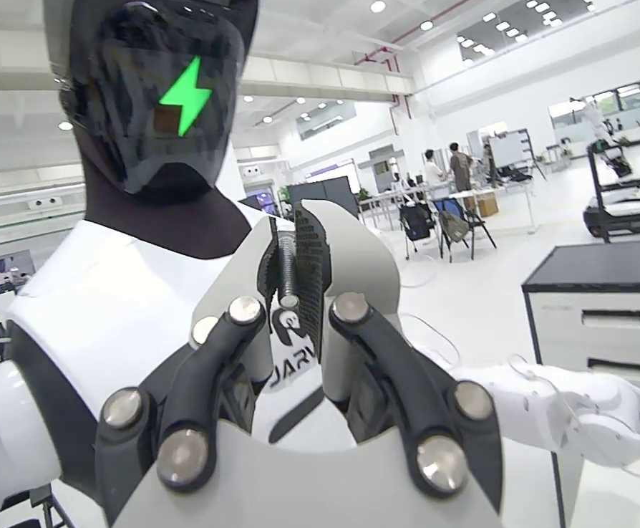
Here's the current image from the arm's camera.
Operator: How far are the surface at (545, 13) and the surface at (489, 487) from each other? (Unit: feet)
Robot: 24.5 ft
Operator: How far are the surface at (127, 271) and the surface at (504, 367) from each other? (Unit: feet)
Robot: 1.7 ft
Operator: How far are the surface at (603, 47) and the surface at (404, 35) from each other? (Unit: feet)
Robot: 10.5 ft
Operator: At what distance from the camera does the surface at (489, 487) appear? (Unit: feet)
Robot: 0.2 ft
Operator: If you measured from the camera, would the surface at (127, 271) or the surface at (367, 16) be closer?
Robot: the surface at (127, 271)
